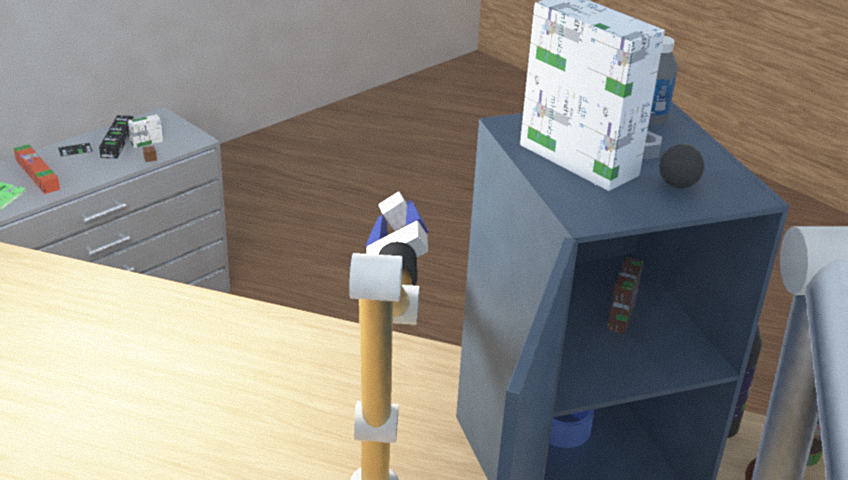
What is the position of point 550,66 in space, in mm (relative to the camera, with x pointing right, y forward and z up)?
(160, 1369, 220)

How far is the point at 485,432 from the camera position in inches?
66.58

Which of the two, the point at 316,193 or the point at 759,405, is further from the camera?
the point at 316,193

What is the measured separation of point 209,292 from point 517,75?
2.91 m

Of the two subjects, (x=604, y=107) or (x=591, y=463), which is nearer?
(x=604, y=107)

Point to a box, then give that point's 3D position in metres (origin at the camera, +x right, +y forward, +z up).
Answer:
[590, 89], at (0.205, 1.332, 0.185)

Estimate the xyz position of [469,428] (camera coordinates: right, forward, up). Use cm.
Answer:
(7.4, 176.9, -30.8)

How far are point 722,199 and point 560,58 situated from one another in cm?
27.1

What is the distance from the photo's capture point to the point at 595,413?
1.84 metres

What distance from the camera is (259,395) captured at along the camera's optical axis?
1.86 meters

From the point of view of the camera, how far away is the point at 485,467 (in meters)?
1.72

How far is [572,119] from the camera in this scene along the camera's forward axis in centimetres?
137.3

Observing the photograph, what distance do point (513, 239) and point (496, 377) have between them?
25.1 cm

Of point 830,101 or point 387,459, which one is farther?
point 830,101

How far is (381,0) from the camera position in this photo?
14.471 feet

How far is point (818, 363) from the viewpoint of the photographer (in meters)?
1.22

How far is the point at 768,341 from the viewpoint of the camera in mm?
3254

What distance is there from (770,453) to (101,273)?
51.70 inches
